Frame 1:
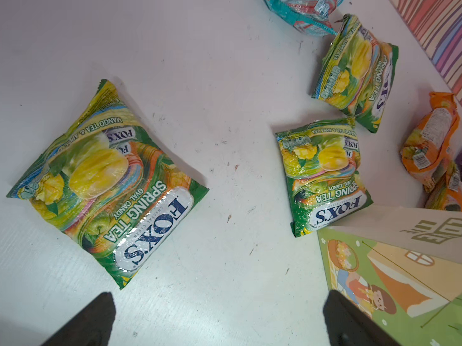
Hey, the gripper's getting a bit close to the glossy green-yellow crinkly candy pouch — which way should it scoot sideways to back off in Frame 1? left
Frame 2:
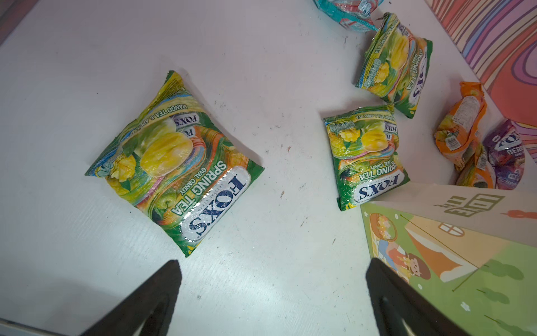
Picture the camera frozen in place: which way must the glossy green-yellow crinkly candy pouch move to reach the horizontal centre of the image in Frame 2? left
